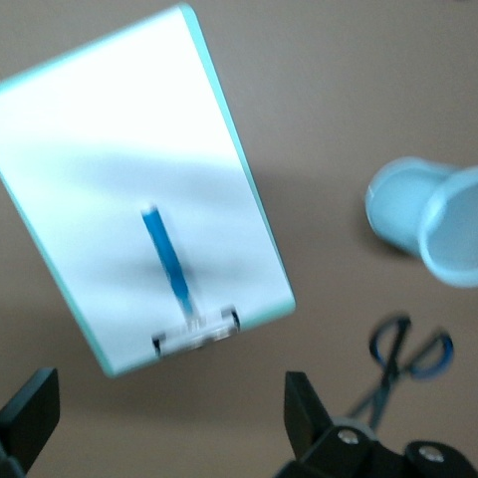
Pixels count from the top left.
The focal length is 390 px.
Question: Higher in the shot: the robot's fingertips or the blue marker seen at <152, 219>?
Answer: the blue marker seen at <152, 219>

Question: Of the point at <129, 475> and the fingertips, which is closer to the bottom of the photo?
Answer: the point at <129, 475>

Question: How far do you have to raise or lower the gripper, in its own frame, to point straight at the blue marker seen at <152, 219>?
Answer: 2.2 in up

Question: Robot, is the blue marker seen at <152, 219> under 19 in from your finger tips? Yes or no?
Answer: yes

